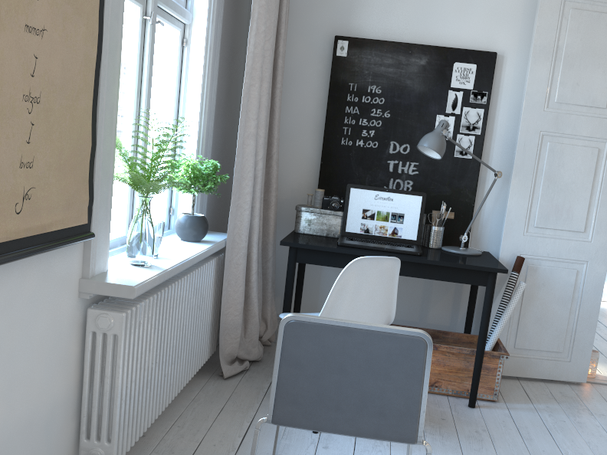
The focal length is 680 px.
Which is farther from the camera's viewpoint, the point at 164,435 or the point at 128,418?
the point at 164,435

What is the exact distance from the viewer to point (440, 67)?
13.1ft

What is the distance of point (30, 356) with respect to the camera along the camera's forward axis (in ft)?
6.31

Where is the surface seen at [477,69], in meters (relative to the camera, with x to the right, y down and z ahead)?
(1.01, -0.92, 3.97)

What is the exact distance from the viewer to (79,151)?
201 centimetres

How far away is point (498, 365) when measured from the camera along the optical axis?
359cm

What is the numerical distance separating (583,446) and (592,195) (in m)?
1.51

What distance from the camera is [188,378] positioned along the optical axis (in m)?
3.13

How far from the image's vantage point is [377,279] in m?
2.95

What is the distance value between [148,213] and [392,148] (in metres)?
1.98

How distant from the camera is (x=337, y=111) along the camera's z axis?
13.4 ft

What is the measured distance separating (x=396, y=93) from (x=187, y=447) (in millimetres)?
2368

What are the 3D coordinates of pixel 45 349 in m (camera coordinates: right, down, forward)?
(-0.76, 0.36, 2.01)

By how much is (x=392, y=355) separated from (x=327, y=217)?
2057 millimetres

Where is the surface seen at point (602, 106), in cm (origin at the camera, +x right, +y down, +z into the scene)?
(171, -69, 386)

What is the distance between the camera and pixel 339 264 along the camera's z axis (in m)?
3.51

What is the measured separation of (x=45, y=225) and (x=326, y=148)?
2.46 metres

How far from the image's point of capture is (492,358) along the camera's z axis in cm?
359

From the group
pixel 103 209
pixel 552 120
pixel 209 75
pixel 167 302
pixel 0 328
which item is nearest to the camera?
pixel 0 328

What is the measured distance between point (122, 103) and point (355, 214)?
155 centimetres

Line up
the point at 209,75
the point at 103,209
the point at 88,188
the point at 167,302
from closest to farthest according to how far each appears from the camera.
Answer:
the point at 88,188, the point at 103,209, the point at 167,302, the point at 209,75

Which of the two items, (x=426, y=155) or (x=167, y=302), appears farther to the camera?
(x=426, y=155)

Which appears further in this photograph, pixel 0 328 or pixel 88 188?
pixel 88 188
